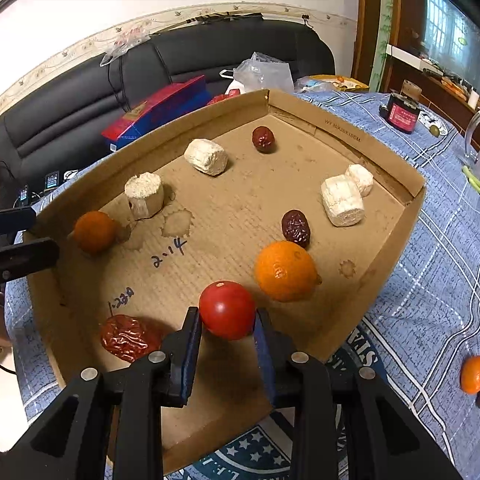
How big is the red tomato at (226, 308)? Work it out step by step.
Real span ≈ 3.0 cm
Opposite edges: (223, 339), (230, 281)
Span in pixels = √((230 − 223)² + (339 − 281)²) = 58 px
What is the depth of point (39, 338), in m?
0.12
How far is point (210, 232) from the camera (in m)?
0.16
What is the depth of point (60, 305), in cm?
13.3
